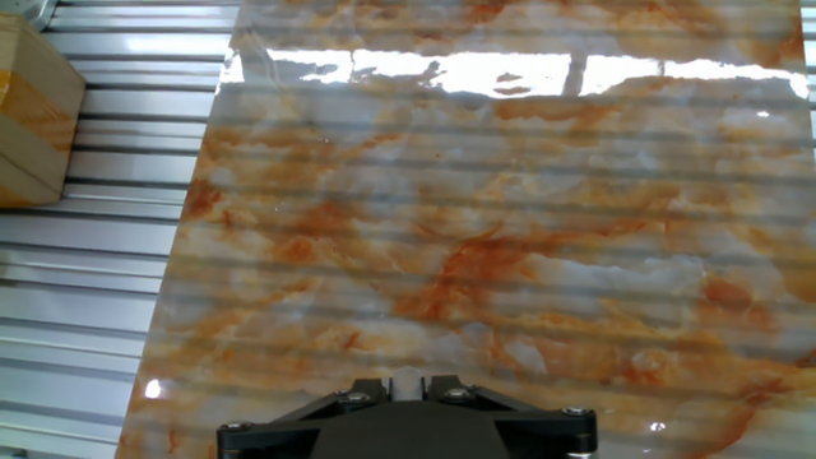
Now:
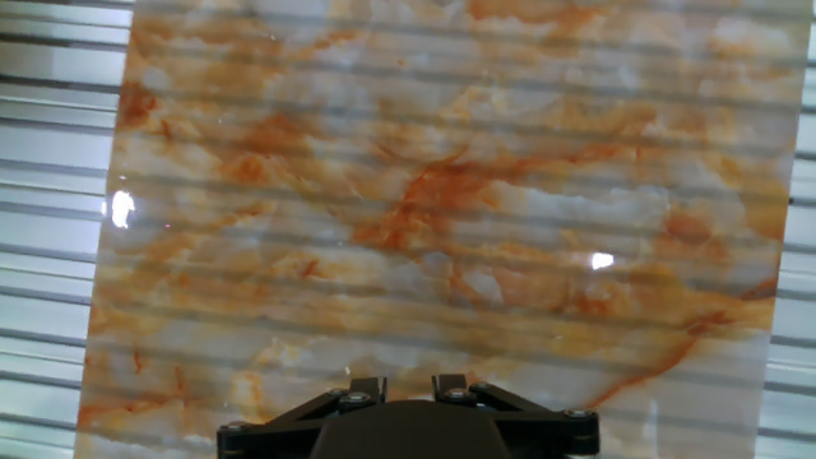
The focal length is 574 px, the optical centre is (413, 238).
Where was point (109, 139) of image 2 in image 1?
[173, 228]
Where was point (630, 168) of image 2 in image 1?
[661, 239]
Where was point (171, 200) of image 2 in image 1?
[225, 280]
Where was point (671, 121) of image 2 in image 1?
[694, 196]
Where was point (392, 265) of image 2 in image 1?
[432, 337]
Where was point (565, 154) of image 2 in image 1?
[596, 228]
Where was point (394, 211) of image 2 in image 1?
[434, 284]
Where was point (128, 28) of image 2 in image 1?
[201, 138]
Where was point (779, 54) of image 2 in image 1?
[785, 135]
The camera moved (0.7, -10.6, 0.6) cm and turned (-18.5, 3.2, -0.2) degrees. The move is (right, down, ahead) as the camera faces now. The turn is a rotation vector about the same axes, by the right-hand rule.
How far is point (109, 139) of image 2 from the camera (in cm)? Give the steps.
Same point in image 1: (173, 228)
Lens distortion: small
With the camera's turn undone = (173, 228) rotated by (18.5, -3.2, 0.2) degrees = (118, 31)
Disparity in y = 31 − 139 = -108 px
Pixels from centre = 31 − 238 = -207 px
Depth = (focal length × move down − pixels from centre × move ahead) ÷ disparity = (574 × (-10.6) − (-207) × 0.6) ÷ (-108) = (-6084.4 − (-124.2)) ÷ (-108) = -5960.2 ÷ (-108) = 55.2 cm
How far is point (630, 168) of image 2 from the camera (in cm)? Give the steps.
Same point in image 1: (661, 239)
Lens distortion: small
With the camera's turn undone = (661, 239) rotated by (18.5, -3.2, 0.2) degrees = (636, 50)
Disparity in y = 50 − 168 = -118 px
Pixels from centre = 50 − 238 = -188 px
Depth = (focal length × move down − pixels from centre × move ahead) ÷ disparity = (574 × (-10.6) − (-188) × 0.6) ÷ (-118) = (-6084.4 − (-112.8)) ÷ (-118) = -5971.6 ÷ (-118) = 50.6 cm
